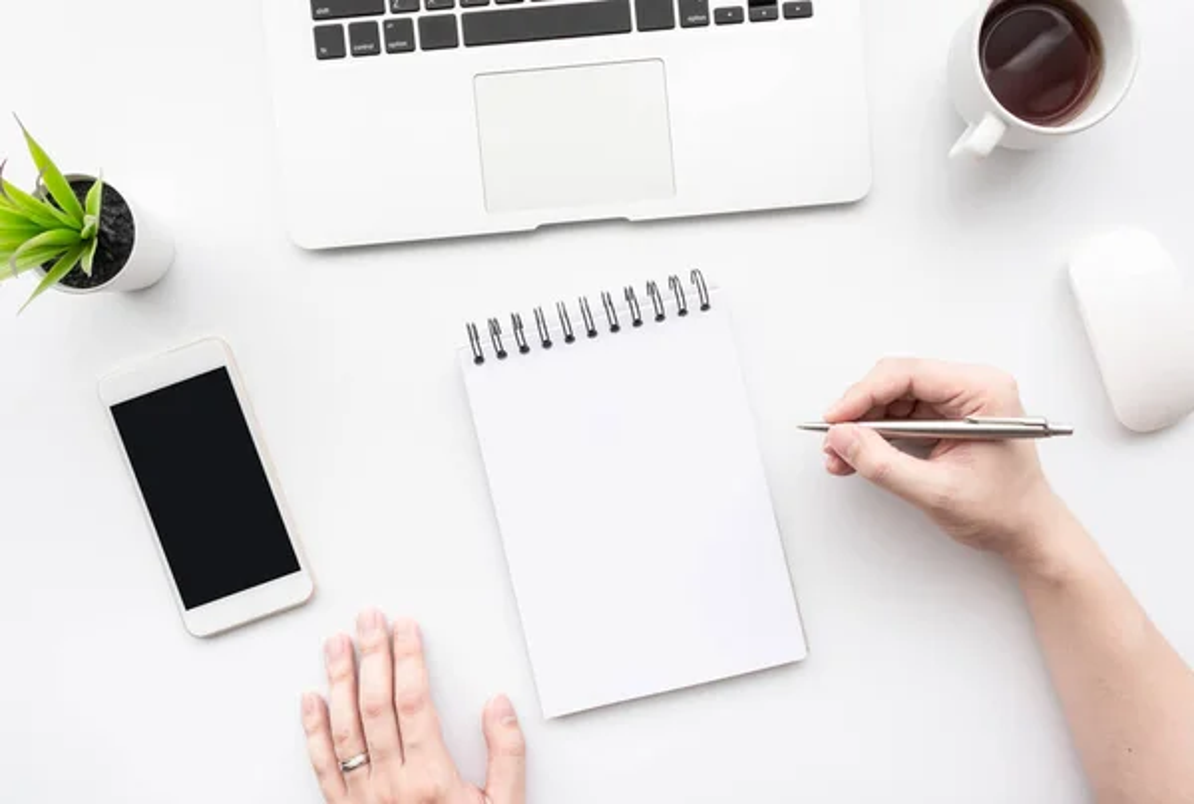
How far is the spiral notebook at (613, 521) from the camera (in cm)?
63.3
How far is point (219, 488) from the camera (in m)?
0.630
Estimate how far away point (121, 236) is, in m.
0.595
